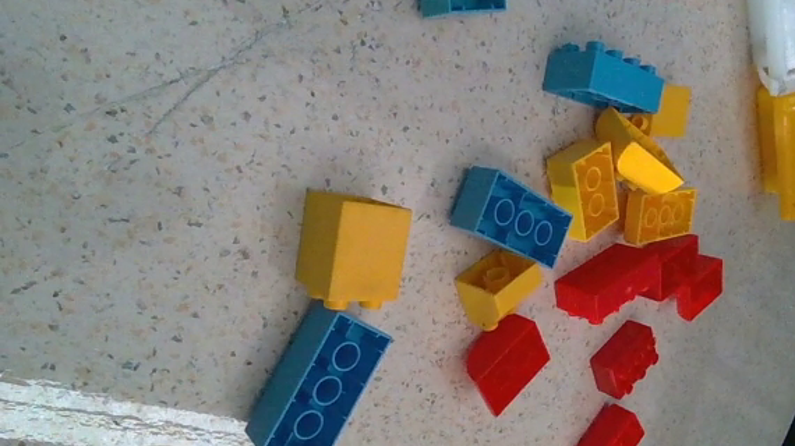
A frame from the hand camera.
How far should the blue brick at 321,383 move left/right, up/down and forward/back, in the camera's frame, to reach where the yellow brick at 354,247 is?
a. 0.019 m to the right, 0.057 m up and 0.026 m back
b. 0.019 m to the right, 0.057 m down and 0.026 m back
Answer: a.
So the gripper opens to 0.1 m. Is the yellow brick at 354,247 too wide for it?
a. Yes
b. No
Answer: b.
